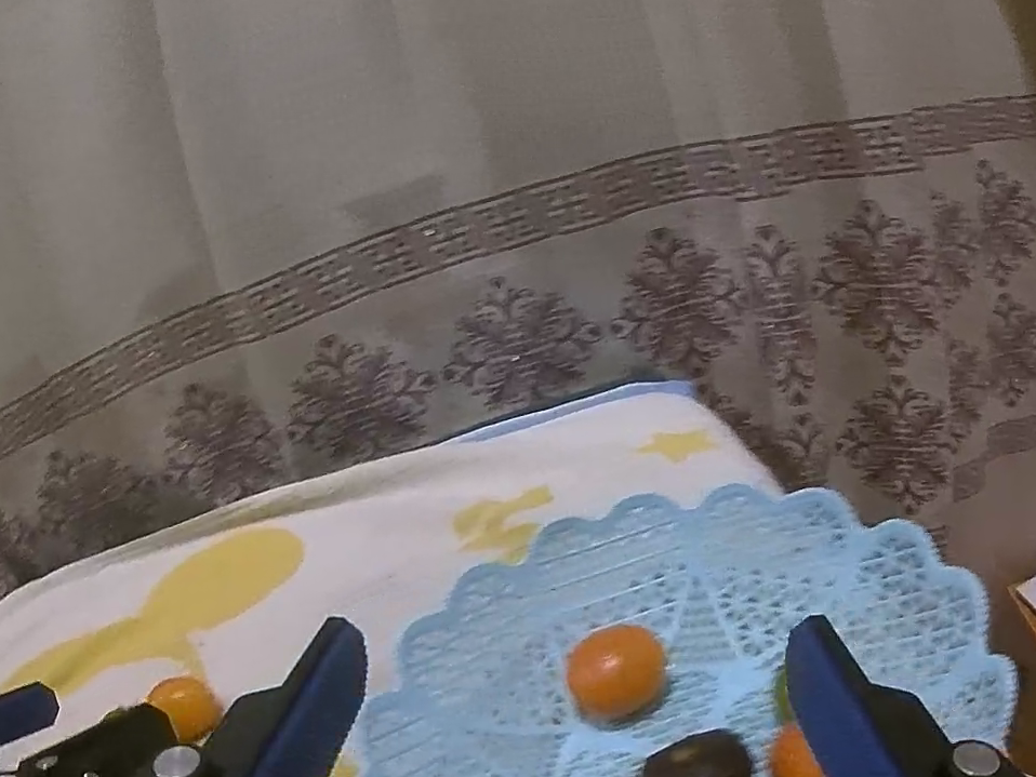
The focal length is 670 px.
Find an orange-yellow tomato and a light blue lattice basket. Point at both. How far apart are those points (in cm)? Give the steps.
Orange-yellow tomato: at (616, 670), depth ~ 24.6 cm
Light blue lattice basket: at (478, 758), depth ~ 23.2 cm
Offset across the image ~ 6.2 cm
Depth offset = 24.6 - 23.2 = 1.4 cm
Straight-line distance = sqrt(offset across the image**2 + depth offset**2) = sqrt(6.2**2 + 1.4**2) = 6.4 cm
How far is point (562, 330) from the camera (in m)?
0.59
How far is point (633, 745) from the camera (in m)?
0.24
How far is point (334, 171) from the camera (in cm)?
49.9
